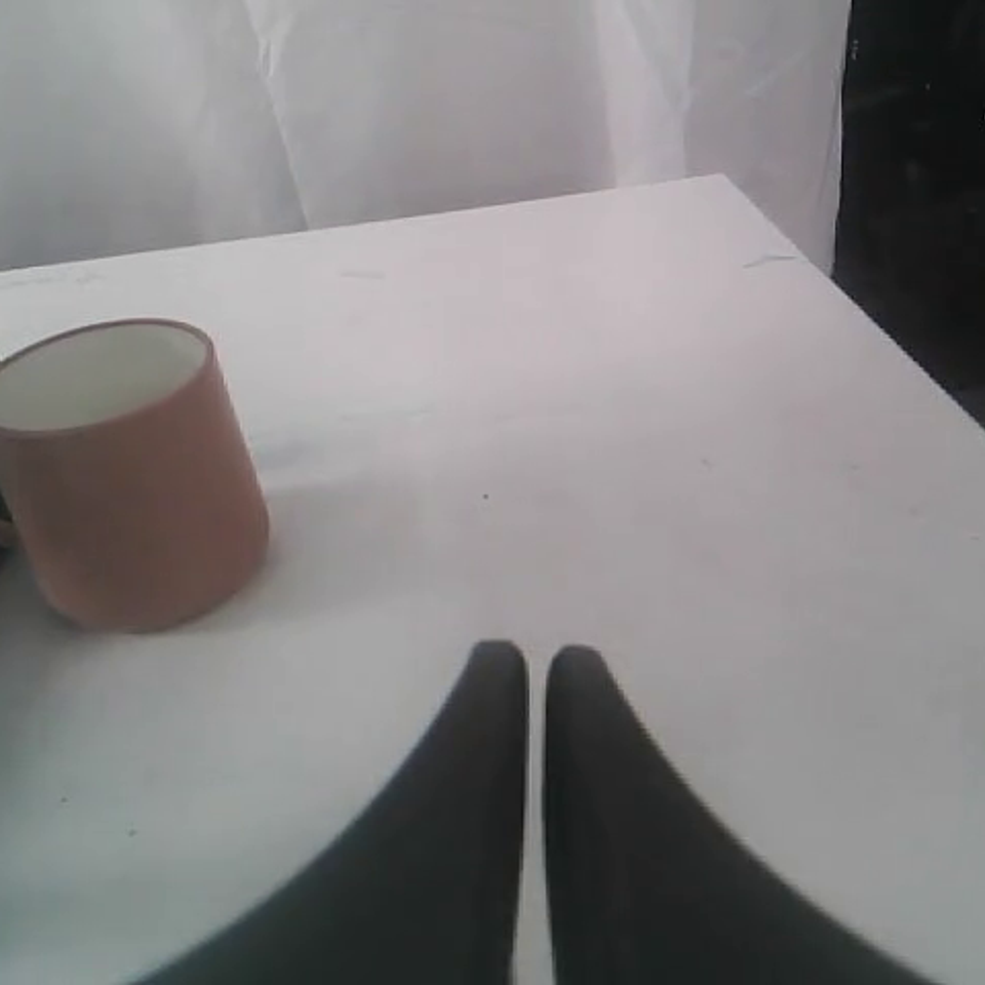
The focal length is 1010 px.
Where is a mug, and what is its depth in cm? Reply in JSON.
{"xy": [105, 425], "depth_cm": 34.9}
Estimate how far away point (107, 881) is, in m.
0.315
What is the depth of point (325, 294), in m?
0.670
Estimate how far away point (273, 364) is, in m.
0.592
